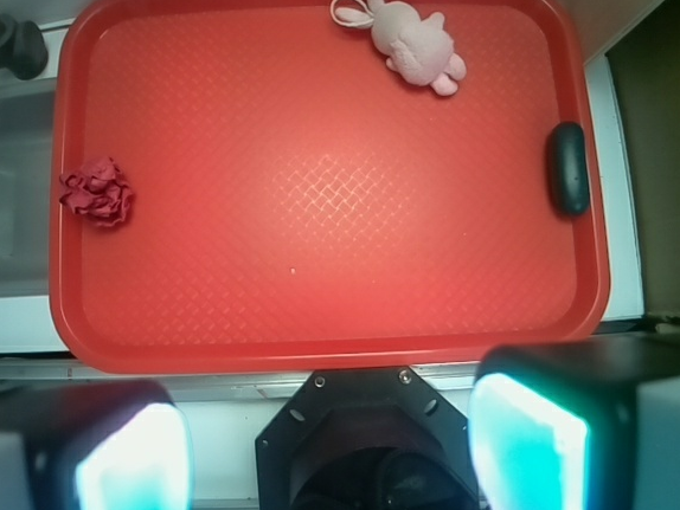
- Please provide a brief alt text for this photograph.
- Red tray with a few small objects, viewed from above
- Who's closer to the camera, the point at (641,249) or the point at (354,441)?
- the point at (354,441)
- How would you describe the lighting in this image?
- The lighting is uneven, with overexposed bluish-white glare near the bottom edge and a soft reflection near the middle.
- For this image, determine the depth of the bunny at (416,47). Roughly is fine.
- 11 inches
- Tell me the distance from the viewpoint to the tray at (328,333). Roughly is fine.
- 11 inches
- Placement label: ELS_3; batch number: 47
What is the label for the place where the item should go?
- ELS_3
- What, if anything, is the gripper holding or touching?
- The gripper does not appear to be holding anything.
